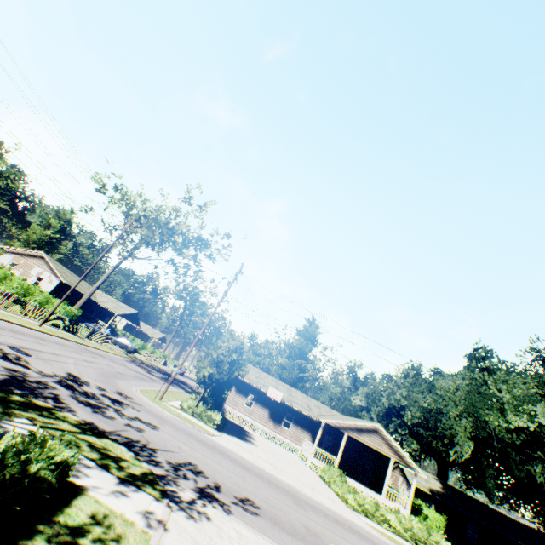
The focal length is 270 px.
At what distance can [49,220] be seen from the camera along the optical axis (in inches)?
3019

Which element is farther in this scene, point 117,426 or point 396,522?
point 396,522

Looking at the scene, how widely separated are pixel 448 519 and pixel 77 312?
50.5 m

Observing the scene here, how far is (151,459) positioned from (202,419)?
12148 mm

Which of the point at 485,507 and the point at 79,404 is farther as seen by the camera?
the point at 485,507

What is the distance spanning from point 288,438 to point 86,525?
101ft

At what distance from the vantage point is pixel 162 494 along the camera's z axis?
22.9ft

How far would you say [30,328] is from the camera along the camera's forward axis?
1938 centimetres

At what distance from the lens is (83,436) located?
7750mm

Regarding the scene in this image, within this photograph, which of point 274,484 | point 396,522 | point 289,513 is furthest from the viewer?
point 396,522

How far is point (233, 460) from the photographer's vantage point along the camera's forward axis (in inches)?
570

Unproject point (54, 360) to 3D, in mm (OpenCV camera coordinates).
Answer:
(-11577, 4690, 14500)

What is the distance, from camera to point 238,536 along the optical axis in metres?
7.18

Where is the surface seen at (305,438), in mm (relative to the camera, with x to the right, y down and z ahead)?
(3790, 19146, 31500)

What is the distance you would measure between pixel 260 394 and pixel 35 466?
30.7 meters

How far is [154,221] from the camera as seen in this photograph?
29.1 meters

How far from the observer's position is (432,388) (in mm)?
57375

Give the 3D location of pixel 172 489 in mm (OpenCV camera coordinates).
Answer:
(-2830, 6129, 7707)

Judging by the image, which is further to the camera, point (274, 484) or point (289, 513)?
point (274, 484)

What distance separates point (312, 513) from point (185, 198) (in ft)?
100

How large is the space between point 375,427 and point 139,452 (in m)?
26.3

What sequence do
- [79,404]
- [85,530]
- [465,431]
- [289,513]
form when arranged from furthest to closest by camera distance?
[465,431]
[289,513]
[79,404]
[85,530]

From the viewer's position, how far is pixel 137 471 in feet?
24.5
